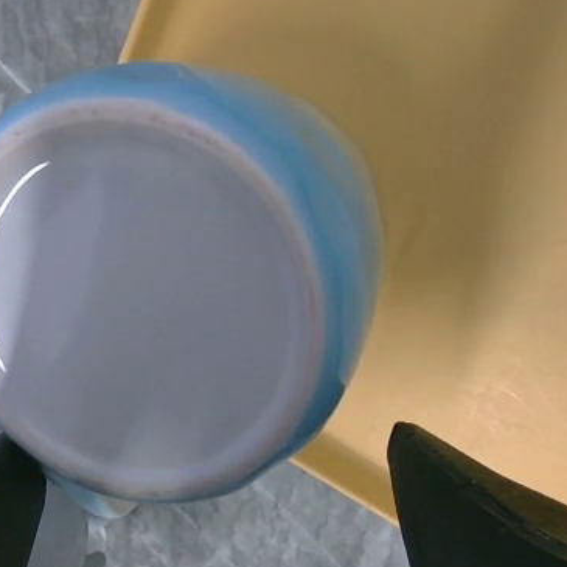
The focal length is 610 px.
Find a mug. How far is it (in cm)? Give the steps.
Pixel: (160, 235)
Opposite edges: (146, 63), (175, 500)
Size in the image = sqrt((175 - 146)^2 + (500 - 63)^2) = 438 px
Real size ≈ 7.7 cm
Depth = focal length * real size / size in the image = 610 * 7.7 / 438 = 10.7 cm
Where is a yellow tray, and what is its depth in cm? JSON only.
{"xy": [541, 134], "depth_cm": 15.7}
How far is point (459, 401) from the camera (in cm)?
18.8
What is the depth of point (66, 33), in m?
0.181
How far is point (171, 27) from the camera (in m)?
0.170
